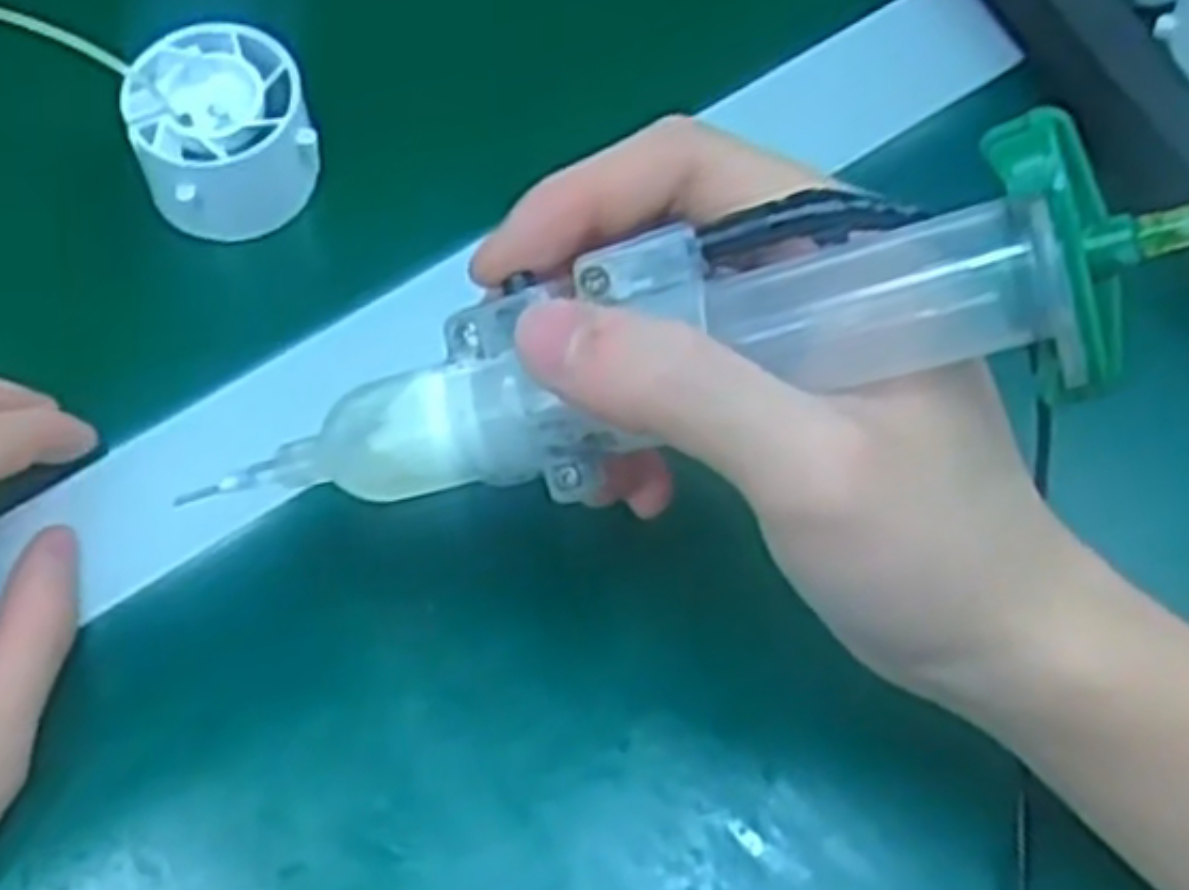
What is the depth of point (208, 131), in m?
0.394
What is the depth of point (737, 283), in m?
0.256
